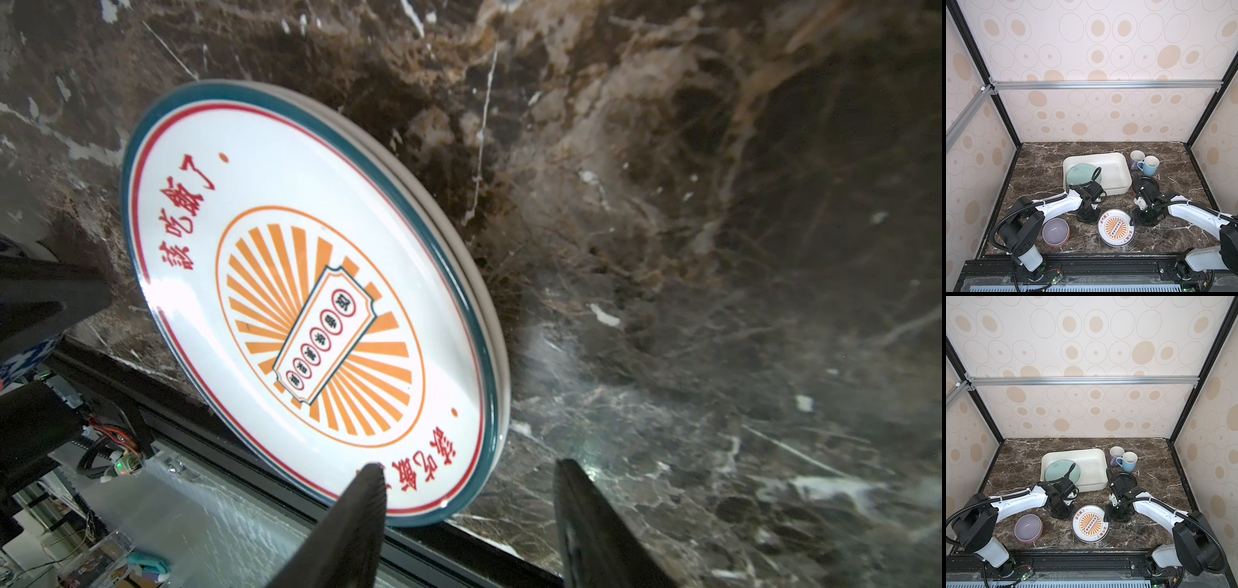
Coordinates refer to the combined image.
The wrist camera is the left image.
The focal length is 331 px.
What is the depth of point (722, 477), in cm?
11.1
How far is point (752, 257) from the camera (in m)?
0.084
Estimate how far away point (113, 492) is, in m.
0.472
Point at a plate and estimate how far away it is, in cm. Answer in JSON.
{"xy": [315, 305], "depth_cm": 13.7}
